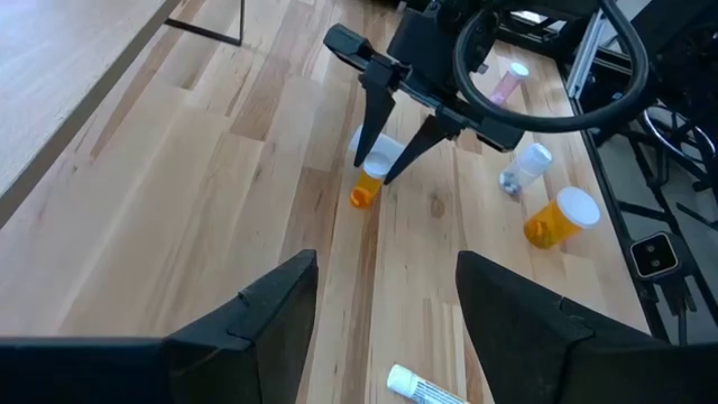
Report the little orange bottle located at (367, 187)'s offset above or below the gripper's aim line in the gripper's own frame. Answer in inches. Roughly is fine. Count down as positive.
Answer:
2
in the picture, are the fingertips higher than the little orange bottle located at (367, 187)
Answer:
no
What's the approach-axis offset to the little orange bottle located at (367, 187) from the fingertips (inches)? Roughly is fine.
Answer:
9
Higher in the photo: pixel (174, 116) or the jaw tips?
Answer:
pixel (174, 116)
